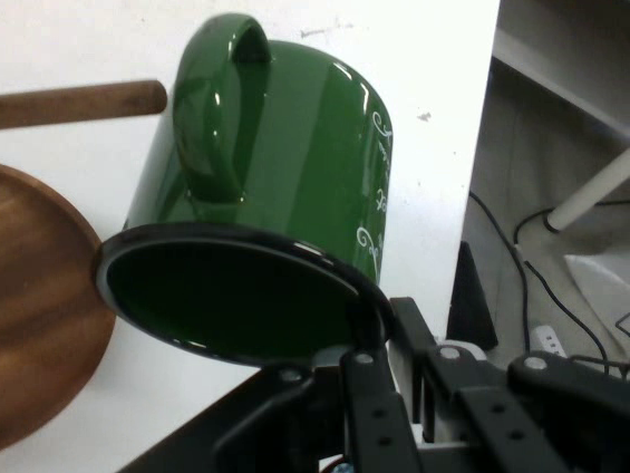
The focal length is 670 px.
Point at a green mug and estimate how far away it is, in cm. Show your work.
Pixel: (244, 258)
Endpoints: (216, 356), (341, 62)
Size in the image = sqrt((341 - 216)**2 + (356 - 62)**2) = 319 px
Physical size ~ 10.3 cm
Distance from the camera = focal length * physical size / size in the image = 670 * 10.3 / 319 = 21.6 cm
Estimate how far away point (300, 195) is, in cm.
17.2
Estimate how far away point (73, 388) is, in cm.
29.5
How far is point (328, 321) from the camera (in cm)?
22.4
